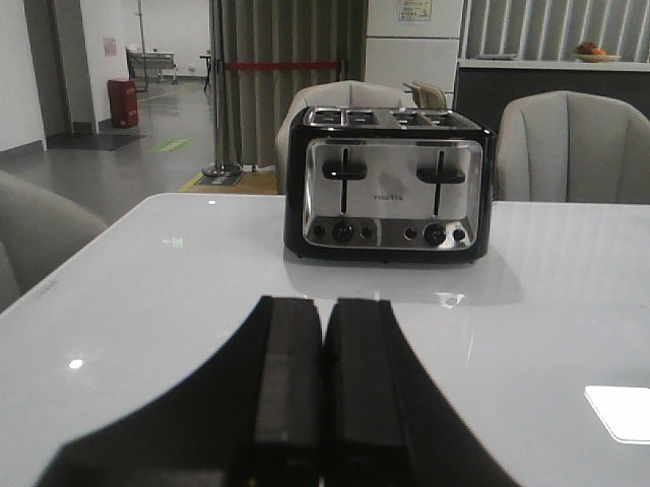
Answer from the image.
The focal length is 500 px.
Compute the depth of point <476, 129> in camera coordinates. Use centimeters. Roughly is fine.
61 cm.
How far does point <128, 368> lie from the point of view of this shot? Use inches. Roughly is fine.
Maybe 17 in.
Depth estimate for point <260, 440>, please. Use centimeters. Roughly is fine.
Point <260, 440> sits about 7 cm away.
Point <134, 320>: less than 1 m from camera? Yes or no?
Yes.
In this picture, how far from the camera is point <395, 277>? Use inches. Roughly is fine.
Roughly 24 in.
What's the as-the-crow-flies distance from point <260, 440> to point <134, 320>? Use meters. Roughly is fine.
~0.48 m
